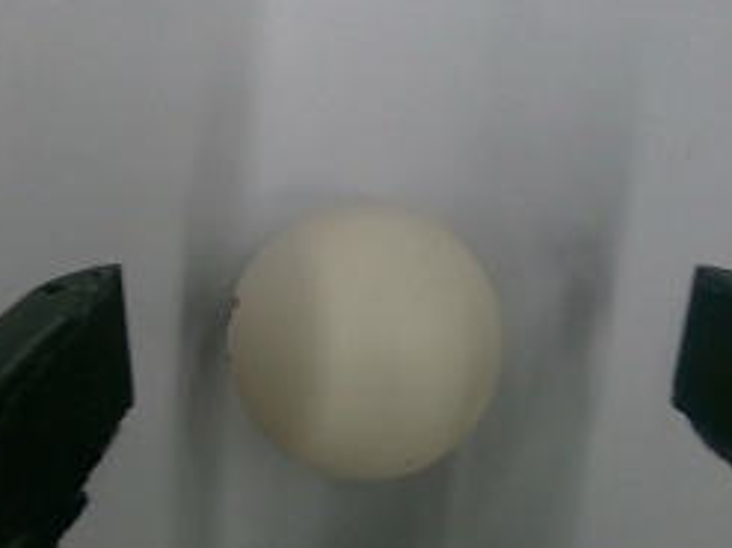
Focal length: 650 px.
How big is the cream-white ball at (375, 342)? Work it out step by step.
Real span ≈ 3.9 cm
Opposite edges: (226, 342), (502, 342)
Apparent span = 502 - 226 = 276 px
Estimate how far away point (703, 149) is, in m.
0.116
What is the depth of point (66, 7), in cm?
11.1
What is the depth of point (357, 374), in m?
0.083
